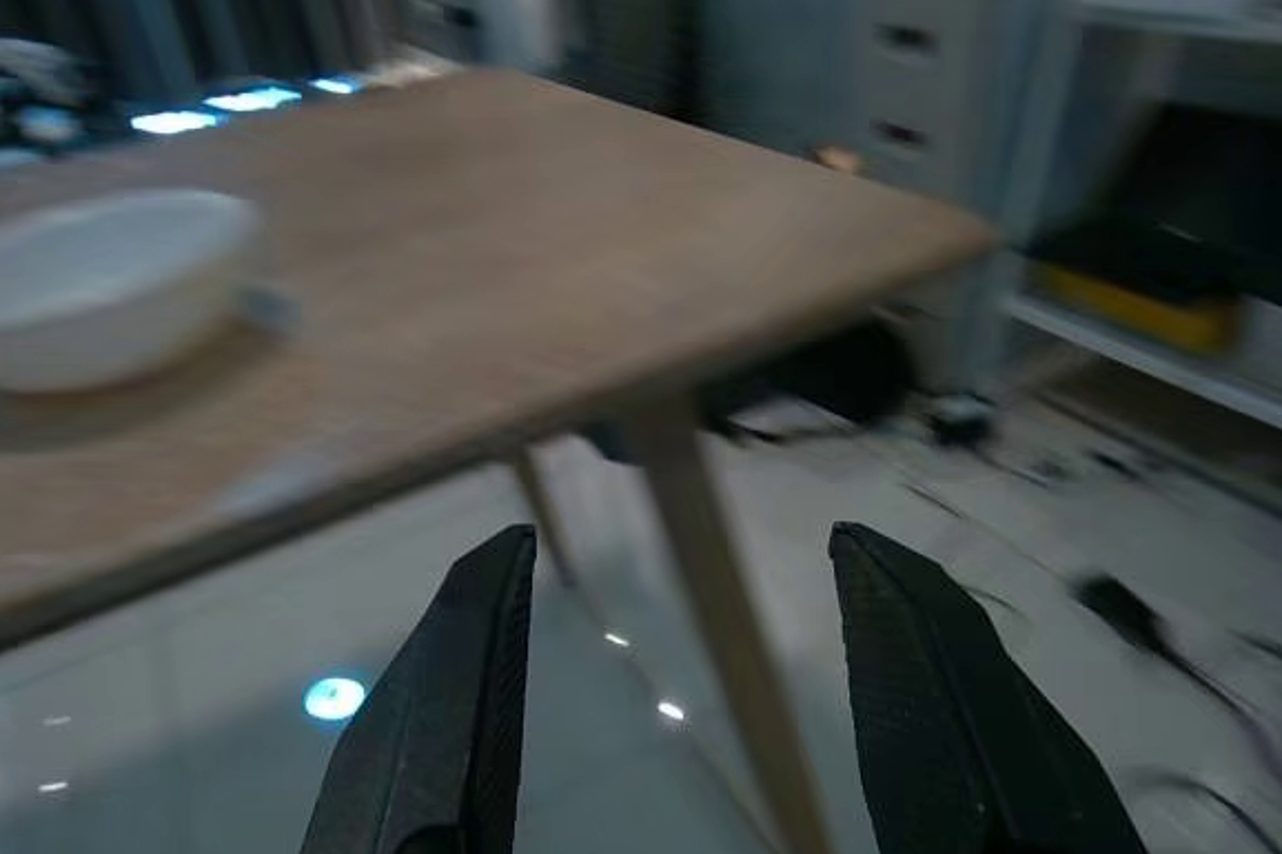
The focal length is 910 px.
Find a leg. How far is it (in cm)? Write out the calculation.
Location: (730, 671)
Endpoints: (726, 701), (781, 682)
Apparent span = √((781 − 726)² + (701 − 682)²) = 58 px
True span ≈ 4.0 cm
Distance = focal length × true span ÷ apparent span = 910 × 4.0 ÷ 58 = 62.8 cm
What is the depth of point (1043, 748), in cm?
7.1
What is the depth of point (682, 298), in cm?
44.8
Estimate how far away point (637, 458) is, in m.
0.514
